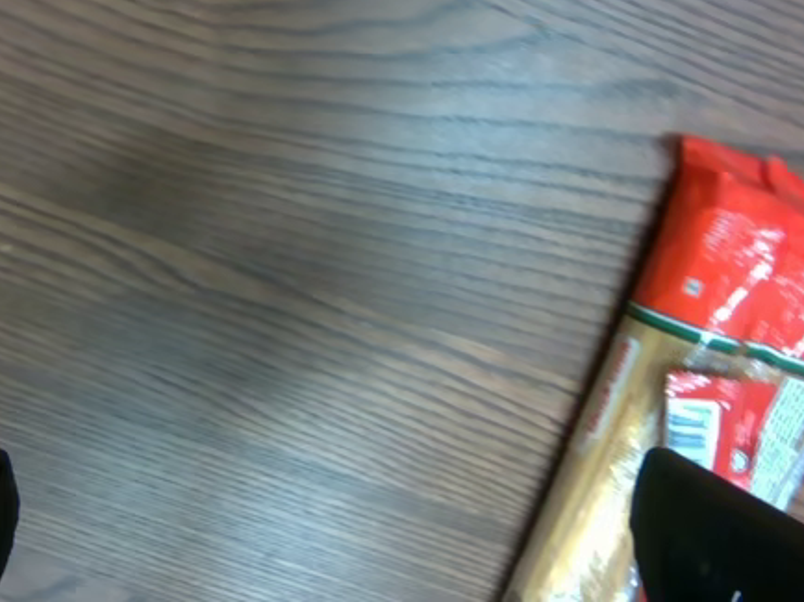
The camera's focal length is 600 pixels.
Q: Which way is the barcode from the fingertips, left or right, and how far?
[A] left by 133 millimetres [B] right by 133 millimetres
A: B
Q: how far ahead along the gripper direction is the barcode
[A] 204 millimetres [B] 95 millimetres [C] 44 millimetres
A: B
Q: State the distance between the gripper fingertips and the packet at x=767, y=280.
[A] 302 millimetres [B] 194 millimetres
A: B
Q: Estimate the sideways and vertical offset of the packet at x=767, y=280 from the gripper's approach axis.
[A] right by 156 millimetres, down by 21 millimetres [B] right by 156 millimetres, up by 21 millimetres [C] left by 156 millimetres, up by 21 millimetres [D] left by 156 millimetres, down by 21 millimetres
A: A
